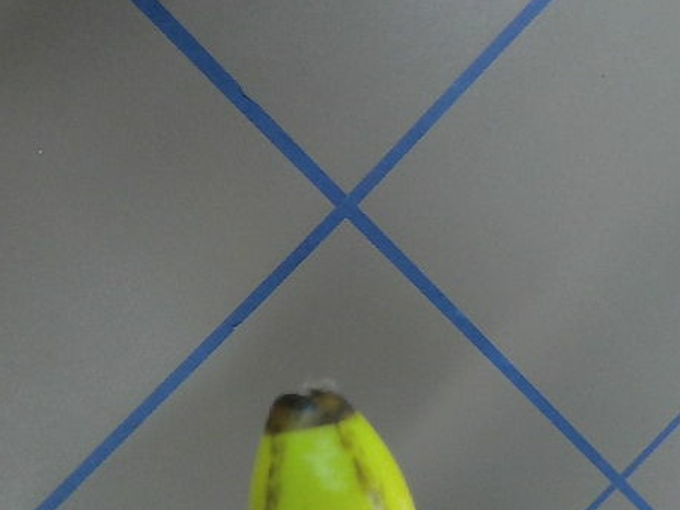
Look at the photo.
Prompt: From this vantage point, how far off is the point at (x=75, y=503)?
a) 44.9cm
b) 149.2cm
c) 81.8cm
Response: a

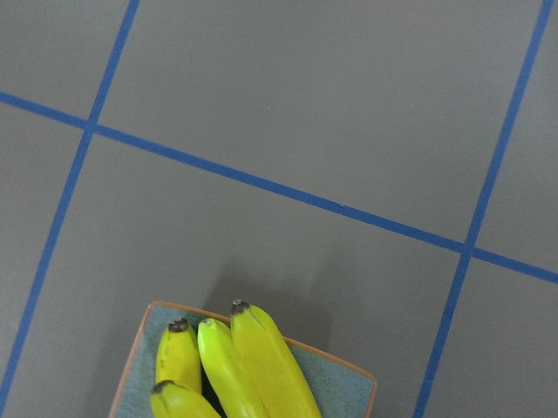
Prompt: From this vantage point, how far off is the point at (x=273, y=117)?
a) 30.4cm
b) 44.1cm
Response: b

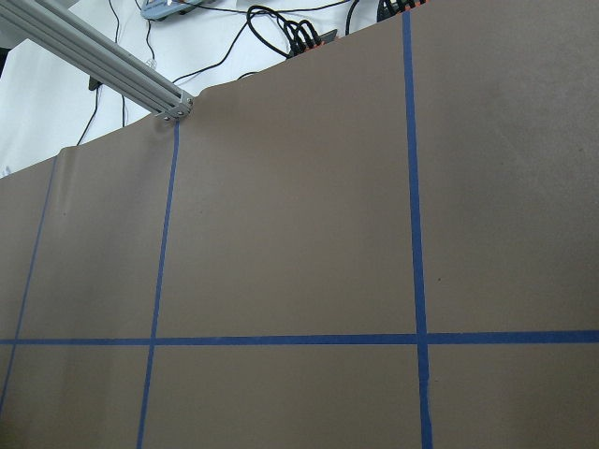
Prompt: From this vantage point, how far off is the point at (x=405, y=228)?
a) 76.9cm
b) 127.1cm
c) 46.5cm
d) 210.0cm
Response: c

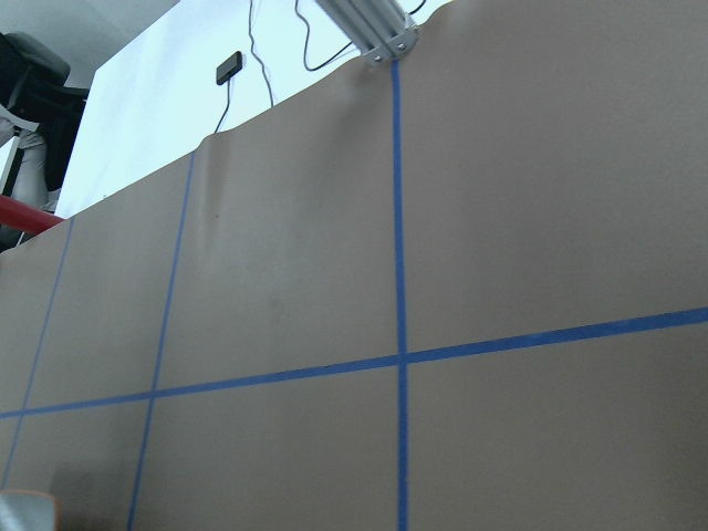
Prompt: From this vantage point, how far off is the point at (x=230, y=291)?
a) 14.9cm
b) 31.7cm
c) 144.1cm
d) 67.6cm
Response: d

